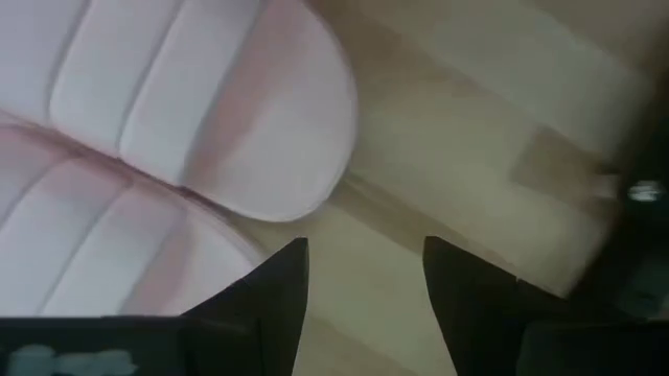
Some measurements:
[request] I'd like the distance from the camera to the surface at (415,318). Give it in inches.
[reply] Around 6.9 in.
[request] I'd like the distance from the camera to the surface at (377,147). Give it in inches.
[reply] Around 6.6 in.
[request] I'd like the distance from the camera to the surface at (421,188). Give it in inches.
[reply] Around 6.7 in.
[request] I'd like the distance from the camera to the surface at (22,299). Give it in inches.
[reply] Around 5.2 in.
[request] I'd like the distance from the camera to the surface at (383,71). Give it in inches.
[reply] Around 6.5 in.
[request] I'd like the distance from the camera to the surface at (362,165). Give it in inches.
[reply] Around 6.7 in.
